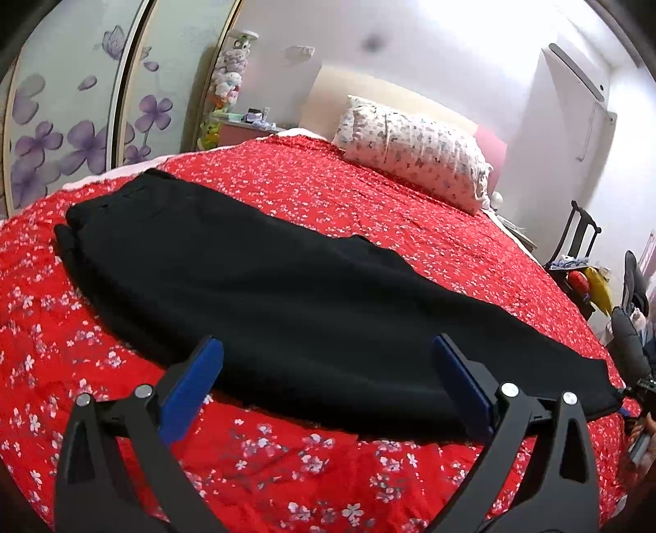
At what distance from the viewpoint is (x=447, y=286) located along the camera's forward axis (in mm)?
358

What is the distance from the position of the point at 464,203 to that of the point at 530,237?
1.345 m

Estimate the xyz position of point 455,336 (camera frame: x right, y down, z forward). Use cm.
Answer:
(13.7, 7.2, 23.9)

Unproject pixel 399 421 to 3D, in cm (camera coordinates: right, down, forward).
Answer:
(4.4, 9.2, 12.8)

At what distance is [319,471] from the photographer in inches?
3.78

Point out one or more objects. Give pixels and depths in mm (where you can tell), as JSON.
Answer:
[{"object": "pillow", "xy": [414, 156], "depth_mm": 968}, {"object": "red floral bedspread", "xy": [369, 213], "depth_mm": 544}, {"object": "white wall", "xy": [472, 53]}, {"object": "black pants", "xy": [254, 287], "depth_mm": 205}]

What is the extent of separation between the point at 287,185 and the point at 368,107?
0.898m

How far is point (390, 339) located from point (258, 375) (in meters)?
0.123

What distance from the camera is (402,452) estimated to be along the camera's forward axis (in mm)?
117

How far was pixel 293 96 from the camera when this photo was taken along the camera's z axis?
1.527 m

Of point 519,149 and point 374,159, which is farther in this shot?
point 519,149

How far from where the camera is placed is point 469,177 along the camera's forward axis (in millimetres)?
961

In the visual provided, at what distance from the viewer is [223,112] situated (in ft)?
4.863

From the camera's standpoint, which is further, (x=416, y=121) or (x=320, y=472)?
(x=416, y=121)

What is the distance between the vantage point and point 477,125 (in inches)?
55.16

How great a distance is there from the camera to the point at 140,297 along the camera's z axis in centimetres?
12.8

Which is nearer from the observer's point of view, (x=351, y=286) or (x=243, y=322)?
(x=243, y=322)

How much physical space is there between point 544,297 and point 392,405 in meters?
0.687
